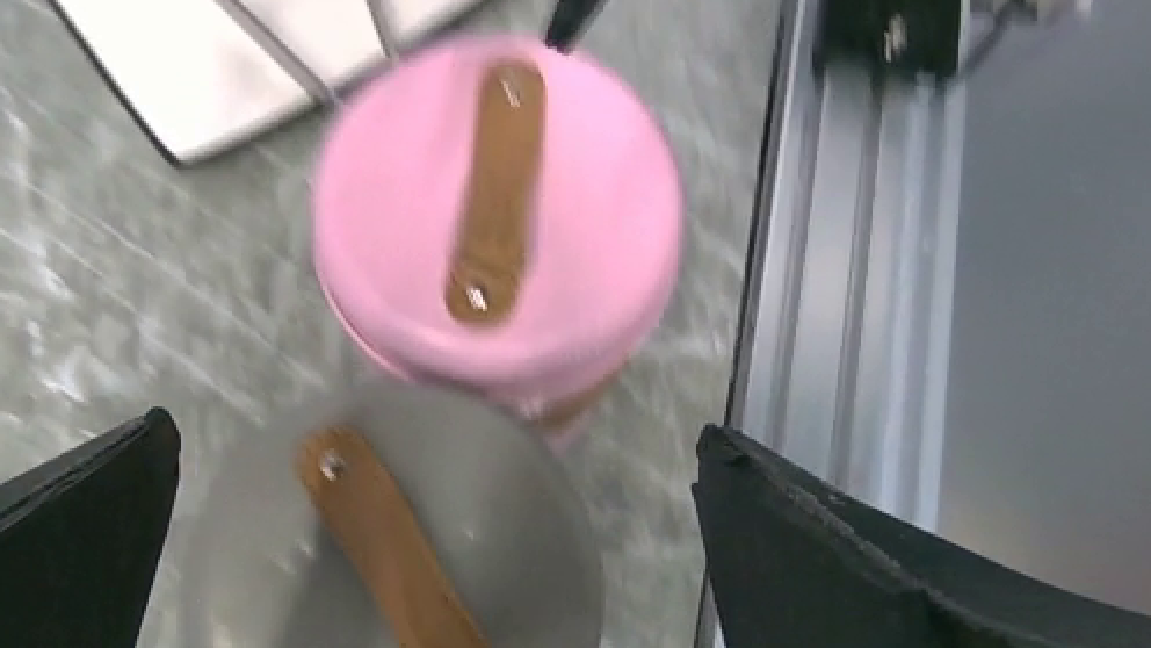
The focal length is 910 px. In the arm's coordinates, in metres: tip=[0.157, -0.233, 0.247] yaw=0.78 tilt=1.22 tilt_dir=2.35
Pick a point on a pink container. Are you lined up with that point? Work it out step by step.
Pink container: at (502, 200)
Where the gripper would land if lowered straight down: (445, 511)
Gap right in the picture ≈ 0.014 m
Gap up in the picture ≈ 0.082 m
Picture right, in the arm's axes = (cos(yaw), sin(yaw)) = (cos(0.78), sin(0.78)) = (0.711, 0.703)
Picture up, in the arm's axes = (-sin(yaw), cos(yaw)) = (-0.703, 0.711)
Move = gap right × picture right + gap up × picture up = 0.014 × (0.711, 0.703) + 0.082 × (-0.703, 0.711) = (-0.048, 0.068) m
Goal = tip + move = (0.157, -0.233) + (-0.048, 0.068) = (0.109, -0.165) m
Length of the move = √((-0.048)² + 0.068²) = 0.083 m
Lined up (within 0.02 m)? 0.083 ≥ 0.02, so no
